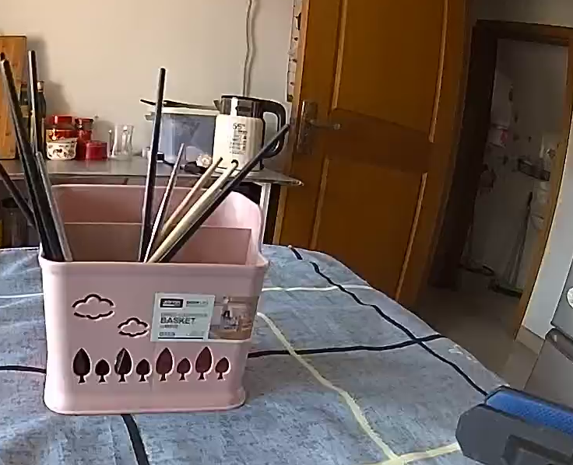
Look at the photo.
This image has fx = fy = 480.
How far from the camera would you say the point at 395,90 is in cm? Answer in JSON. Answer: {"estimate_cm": 174}
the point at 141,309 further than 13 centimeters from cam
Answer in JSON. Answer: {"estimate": true}
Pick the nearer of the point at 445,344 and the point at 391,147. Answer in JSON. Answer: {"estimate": "point at 445,344"}
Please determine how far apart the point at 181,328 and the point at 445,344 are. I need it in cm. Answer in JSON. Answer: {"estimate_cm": 34}
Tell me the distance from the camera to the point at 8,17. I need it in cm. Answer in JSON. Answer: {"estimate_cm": 133}
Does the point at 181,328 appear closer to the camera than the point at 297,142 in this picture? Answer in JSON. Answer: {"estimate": true}
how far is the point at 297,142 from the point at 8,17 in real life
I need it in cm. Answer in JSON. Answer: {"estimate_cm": 105}
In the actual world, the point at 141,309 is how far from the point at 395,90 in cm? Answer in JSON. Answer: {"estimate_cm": 165}
